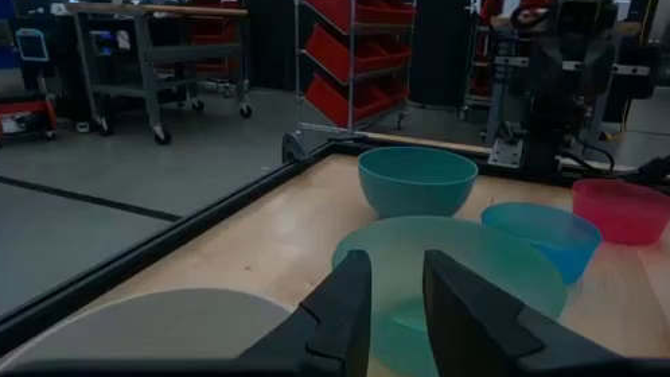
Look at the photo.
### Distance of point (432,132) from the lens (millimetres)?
3376

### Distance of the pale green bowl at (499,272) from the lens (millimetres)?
351

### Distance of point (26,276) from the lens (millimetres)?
1705

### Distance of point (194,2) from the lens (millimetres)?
4563

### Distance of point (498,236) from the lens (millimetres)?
357

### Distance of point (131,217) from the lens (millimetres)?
2170

